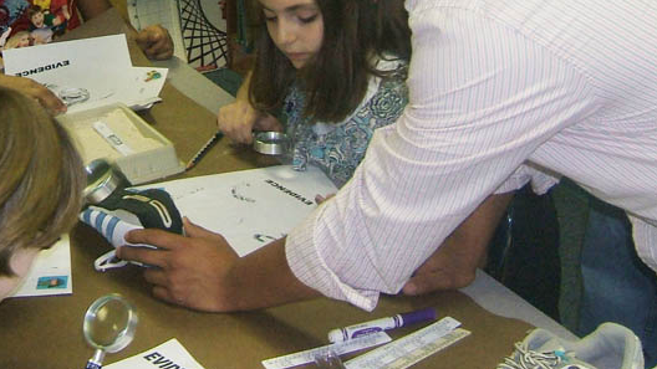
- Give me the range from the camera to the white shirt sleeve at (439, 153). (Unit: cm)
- 204.6 centimetres.
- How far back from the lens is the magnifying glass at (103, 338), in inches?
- 91.2 inches.
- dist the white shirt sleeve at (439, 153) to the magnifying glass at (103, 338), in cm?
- 53.2 centimetres.
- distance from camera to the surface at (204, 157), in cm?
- 282.0 centimetres.
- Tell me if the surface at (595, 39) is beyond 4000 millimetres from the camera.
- No.
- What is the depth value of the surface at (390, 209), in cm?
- 211.4 centimetres.
